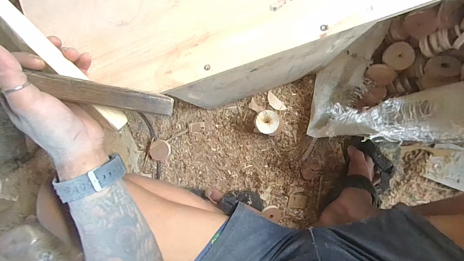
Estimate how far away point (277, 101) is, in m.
0.542
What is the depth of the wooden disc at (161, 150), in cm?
59.7
